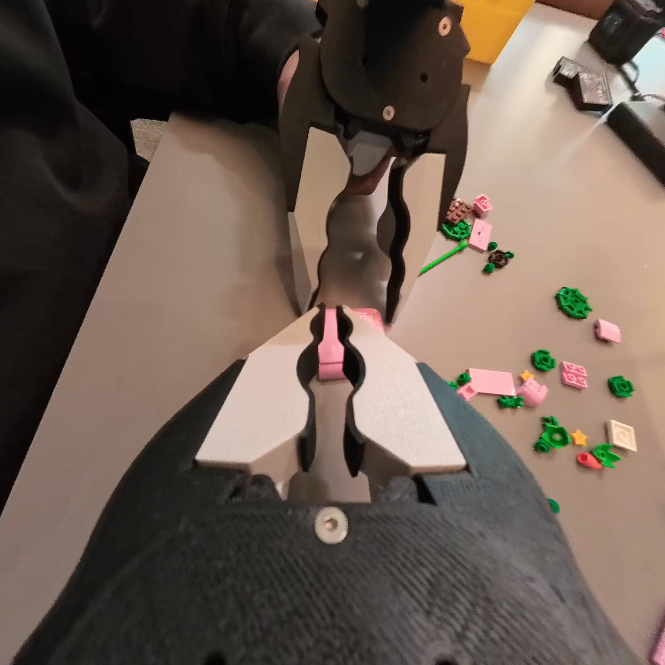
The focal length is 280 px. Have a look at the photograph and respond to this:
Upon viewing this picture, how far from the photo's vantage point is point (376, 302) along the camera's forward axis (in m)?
0.204

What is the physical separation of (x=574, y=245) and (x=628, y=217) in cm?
9.6

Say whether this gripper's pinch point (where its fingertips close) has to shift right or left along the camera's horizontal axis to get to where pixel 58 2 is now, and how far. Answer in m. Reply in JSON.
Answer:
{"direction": "left", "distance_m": 0.189}

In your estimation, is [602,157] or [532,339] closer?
[532,339]

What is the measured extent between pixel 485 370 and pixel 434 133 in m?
0.150

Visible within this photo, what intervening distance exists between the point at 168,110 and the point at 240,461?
309 millimetres

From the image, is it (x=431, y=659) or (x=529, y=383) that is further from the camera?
(x=529, y=383)

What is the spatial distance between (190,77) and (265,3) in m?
0.079

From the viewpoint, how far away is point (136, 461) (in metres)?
0.064

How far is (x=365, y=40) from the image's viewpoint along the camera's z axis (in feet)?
0.414

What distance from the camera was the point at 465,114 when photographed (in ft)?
0.490

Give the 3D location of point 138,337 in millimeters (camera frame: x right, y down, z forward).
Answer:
(-116, 3, 167)

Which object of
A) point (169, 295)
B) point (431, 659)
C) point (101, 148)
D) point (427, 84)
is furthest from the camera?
point (101, 148)

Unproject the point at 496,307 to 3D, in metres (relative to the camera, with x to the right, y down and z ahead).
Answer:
(0.130, -0.020, 0.220)

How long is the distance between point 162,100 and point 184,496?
31.0 cm

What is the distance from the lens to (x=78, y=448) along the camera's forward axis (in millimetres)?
141

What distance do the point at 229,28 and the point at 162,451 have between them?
27.4cm

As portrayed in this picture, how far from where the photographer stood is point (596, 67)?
0.428 m

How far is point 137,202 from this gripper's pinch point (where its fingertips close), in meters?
0.170

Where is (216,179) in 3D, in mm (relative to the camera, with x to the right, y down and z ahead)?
(-93, -122, 223)

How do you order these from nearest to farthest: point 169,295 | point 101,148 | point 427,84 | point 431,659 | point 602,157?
point 431,659, point 427,84, point 169,295, point 101,148, point 602,157

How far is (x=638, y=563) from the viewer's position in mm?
163

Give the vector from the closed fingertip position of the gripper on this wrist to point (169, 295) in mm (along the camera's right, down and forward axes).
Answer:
(-105, -10, 27)

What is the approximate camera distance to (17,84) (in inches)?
5.51

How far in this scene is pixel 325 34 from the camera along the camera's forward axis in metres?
0.123

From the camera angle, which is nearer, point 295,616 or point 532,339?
point 295,616

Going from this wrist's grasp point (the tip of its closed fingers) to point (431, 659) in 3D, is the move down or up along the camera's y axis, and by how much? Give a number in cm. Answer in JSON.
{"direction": "down", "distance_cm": 5.8}
